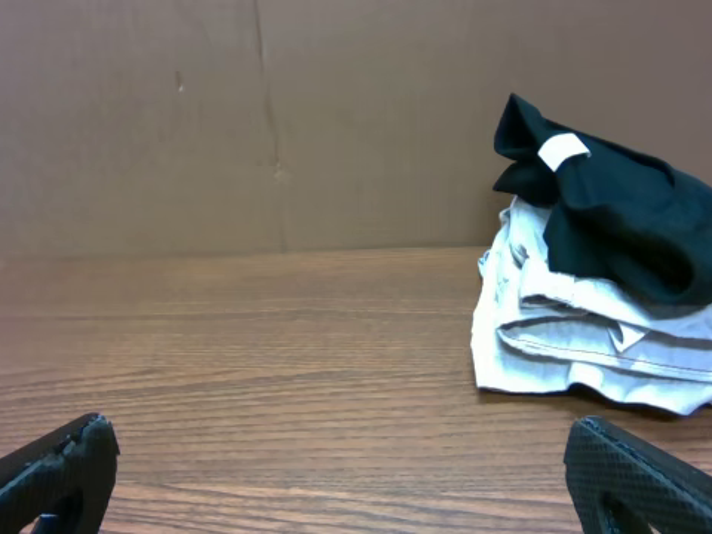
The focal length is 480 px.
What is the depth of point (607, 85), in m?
0.525
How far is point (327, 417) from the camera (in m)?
0.364
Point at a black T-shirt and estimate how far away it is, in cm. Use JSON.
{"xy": [641, 215], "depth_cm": 30.1}
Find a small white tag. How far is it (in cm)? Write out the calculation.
Location: (559, 152)
Edge pixels: (541, 159), (580, 141)
Size in pixels = √((580 − 541)² + (159 − 141)²) = 43 px
Real size ≈ 3.1 cm
Distance = focal length × real size / size in pixels = 480 × 3.1 / 43 = 34.6 cm
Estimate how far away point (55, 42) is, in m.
0.539
